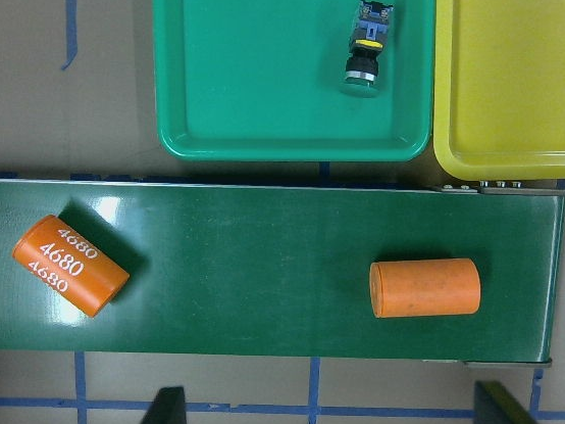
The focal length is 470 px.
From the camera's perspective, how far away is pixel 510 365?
0.419 m

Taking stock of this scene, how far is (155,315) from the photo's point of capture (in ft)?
1.370

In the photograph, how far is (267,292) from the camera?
413 millimetres

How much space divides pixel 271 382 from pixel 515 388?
0.259 meters

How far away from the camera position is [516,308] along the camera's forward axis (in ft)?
1.358

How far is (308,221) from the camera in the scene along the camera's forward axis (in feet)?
1.327

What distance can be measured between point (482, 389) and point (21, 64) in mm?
483

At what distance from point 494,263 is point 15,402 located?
502 millimetres

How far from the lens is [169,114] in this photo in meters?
0.442

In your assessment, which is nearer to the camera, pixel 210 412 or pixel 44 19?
pixel 44 19

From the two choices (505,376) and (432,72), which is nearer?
(432,72)

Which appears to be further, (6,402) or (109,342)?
(6,402)

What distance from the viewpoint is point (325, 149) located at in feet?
1.443

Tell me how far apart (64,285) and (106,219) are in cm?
6.3

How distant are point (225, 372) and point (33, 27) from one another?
0.386 metres

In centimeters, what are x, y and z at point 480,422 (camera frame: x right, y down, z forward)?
(5.9, 6.2, 13.8)

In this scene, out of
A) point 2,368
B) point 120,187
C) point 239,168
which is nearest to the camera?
point 120,187

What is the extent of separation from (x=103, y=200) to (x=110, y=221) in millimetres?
18

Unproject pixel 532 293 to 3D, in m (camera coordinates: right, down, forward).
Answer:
(0.221, 0.072, 0.412)

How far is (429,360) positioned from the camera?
16.51 inches

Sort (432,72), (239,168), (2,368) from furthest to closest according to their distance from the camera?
1. (2,368)
2. (239,168)
3. (432,72)

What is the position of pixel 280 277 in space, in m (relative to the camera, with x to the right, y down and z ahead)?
(-0.001, 0.057, 0.411)

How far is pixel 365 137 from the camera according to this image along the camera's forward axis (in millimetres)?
460
